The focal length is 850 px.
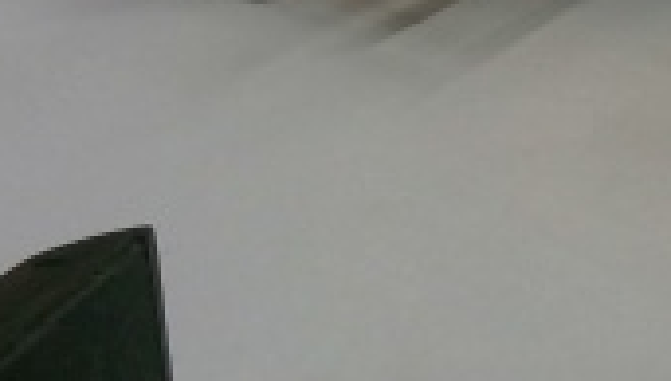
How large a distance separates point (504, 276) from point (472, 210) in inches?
1.16

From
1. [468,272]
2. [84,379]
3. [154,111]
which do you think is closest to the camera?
[84,379]

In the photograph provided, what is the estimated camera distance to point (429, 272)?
0.214m

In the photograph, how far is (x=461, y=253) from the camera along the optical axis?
219 mm

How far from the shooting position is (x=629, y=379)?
0.179 meters

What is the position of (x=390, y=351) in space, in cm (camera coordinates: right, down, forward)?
(1.3, 3.6, 19.2)

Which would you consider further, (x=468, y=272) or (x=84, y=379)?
(x=468, y=272)

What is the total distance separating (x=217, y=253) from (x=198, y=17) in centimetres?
14.4

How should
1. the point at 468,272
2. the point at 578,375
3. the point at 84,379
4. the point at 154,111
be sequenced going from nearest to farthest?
the point at 84,379, the point at 578,375, the point at 468,272, the point at 154,111

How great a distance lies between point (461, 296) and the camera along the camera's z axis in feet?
0.675

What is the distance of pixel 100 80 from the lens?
30.5 cm

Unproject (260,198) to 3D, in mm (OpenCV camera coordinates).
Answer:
(-19, 2, 245)

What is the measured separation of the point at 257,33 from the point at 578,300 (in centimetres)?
17.7

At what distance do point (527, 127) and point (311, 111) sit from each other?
70 millimetres

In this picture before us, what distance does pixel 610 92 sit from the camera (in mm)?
283

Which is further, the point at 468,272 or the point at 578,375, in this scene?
the point at 468,272

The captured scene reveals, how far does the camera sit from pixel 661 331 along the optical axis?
7.48 inches

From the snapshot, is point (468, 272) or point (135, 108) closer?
point (468, 272)

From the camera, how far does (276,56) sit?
31.4 centimetres

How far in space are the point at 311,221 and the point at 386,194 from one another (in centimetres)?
2.3

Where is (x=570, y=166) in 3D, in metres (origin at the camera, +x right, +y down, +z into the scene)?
(0.070, -0.007, 0.248)

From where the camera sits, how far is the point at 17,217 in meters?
0.245

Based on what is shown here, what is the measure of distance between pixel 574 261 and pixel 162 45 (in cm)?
17.9
